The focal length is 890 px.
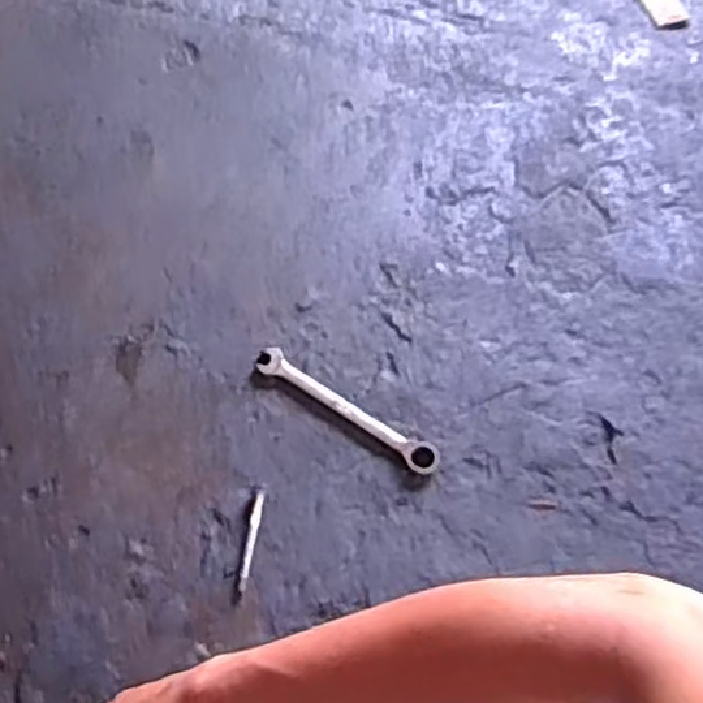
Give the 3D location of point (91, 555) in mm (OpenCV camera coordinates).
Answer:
(-211, 165, 686)

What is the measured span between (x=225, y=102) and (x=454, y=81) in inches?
8.93

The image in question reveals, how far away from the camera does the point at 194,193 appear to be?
0.841m

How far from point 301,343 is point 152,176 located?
22.4cm

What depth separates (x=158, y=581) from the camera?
0.684 metres

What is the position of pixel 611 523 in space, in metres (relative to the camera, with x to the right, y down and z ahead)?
(0.200, 0.139, 0.740)

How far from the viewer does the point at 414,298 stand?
0.812 m

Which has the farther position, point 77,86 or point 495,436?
point 77,86

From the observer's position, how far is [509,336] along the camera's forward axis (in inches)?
31.70

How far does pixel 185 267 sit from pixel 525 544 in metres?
0.377

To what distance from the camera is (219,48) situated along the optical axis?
0.911m

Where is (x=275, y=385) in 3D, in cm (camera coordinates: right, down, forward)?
(-6.9, 3.1, 76.2)

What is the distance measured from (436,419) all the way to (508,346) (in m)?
0.095

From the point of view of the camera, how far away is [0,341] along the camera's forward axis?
74.9cm

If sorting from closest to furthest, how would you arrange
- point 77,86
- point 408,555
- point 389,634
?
point 389,634 < point 408,555 < point 77,86

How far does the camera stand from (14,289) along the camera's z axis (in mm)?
771

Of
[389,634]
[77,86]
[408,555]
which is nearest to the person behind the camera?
[389,634]

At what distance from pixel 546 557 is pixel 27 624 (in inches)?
16.16

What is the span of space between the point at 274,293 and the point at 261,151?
15.5 centimetres

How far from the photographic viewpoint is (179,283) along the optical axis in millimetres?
797

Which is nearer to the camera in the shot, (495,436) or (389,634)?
(389,634)

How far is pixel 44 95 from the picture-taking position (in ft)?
2.865
